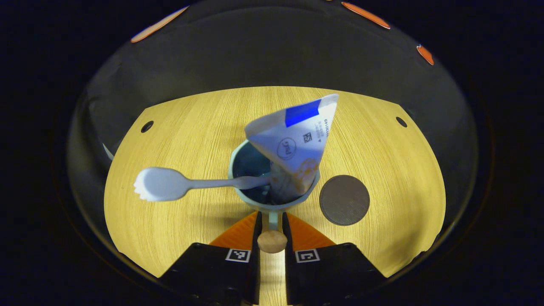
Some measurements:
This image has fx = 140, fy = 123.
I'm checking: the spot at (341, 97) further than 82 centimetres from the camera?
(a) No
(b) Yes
a
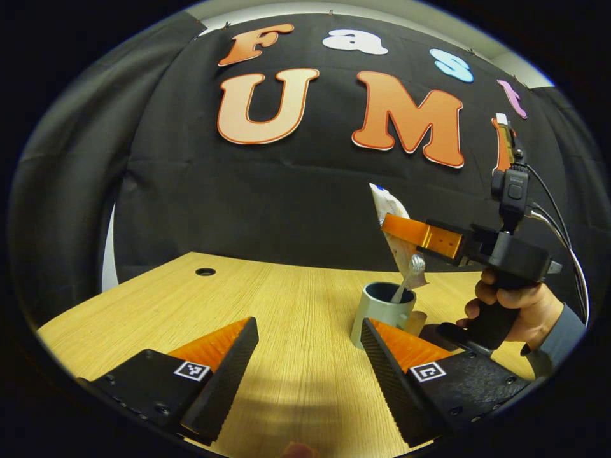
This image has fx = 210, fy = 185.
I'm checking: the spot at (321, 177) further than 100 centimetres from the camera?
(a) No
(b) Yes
a
